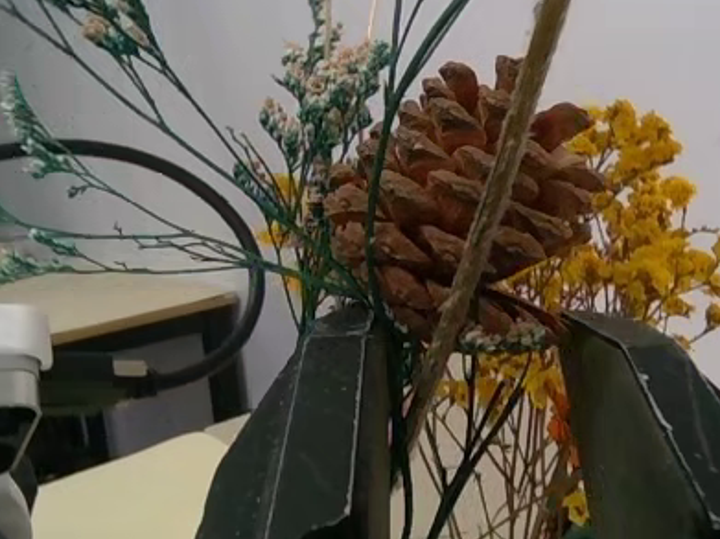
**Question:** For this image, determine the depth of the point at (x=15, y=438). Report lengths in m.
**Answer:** 0.171 m, roughly.

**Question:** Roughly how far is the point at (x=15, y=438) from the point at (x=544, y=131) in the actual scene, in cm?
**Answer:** About 13.8 cm, straight-line.

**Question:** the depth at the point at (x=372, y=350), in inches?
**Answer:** 3.1 in, roughly.

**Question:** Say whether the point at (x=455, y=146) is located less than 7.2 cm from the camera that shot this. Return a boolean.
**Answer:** false

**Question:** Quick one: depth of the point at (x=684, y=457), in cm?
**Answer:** The point at (x=684, y=457) sits about 6.3 cm away.

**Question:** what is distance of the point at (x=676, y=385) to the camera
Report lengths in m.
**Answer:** Looks like 0.071 m.

